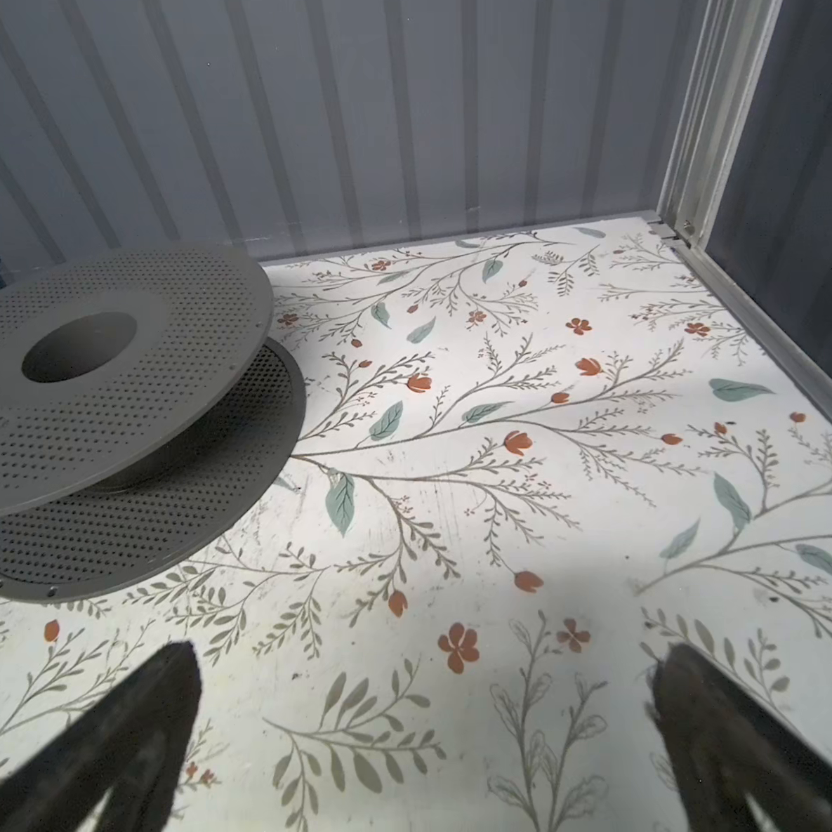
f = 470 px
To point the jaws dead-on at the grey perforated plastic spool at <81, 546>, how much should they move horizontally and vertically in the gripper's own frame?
left 173 mm and down 81 mm
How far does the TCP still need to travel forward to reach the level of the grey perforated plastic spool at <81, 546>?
about 122 mm
